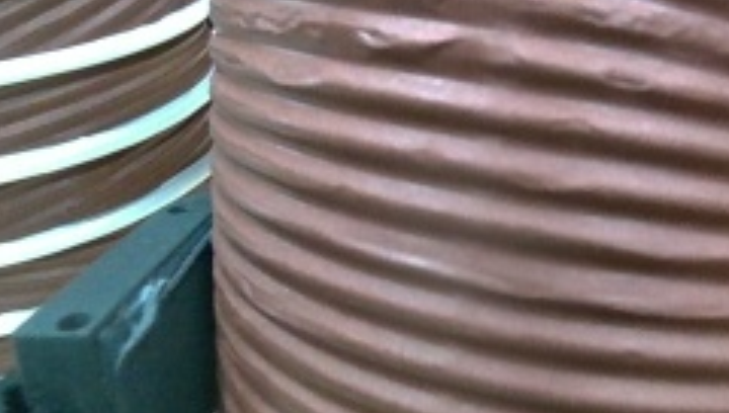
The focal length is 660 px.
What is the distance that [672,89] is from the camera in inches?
1.77

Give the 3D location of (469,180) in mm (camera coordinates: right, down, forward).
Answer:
(8, -2, 50)

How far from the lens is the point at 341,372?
0.059 meters

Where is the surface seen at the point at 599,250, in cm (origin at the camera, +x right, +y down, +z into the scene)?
(1.8, 0.3, 4.7)

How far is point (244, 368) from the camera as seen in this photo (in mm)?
70

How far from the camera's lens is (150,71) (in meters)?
0.130

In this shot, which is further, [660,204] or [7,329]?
[7,329]

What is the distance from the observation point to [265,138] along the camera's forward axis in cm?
6.3

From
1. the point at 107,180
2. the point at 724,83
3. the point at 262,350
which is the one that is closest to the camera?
the point at 724,83

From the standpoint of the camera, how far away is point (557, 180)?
47 mm

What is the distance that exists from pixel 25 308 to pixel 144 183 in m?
0.030

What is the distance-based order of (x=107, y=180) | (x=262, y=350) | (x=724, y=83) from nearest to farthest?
(x=724, y=83) → (x=262, y=350) → (x=107, y=180)

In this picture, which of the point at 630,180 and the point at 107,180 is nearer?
the point at 630,180

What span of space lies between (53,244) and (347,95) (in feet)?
0.292

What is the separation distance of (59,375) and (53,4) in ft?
0.226

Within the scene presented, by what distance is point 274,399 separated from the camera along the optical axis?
65mm

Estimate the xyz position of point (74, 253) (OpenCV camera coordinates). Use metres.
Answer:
(-0.051, 0.008, 0.129)

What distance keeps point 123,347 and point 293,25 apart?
0.036m

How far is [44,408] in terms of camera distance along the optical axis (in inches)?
2.73

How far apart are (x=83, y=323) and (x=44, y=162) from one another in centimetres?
5.8

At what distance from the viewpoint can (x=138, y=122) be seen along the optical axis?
0.128 m

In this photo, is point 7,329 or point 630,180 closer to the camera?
point 630,180
